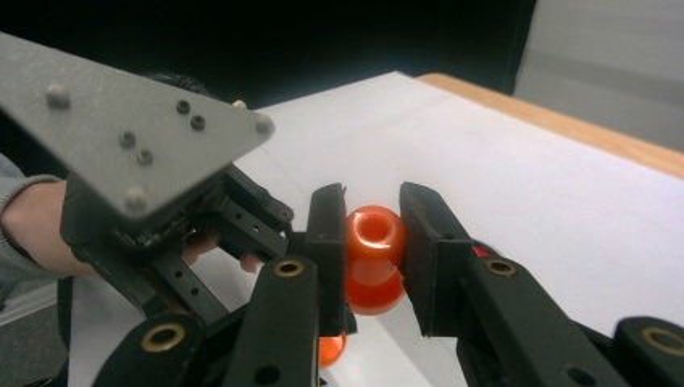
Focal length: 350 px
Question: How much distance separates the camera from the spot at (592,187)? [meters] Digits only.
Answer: 0.325

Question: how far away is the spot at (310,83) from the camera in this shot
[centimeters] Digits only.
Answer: 85.5

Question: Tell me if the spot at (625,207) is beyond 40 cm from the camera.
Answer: No

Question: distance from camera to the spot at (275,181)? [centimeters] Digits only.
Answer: 36.6

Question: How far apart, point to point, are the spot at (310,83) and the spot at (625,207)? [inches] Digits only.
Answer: 27.5

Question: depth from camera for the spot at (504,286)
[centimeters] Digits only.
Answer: 6.2

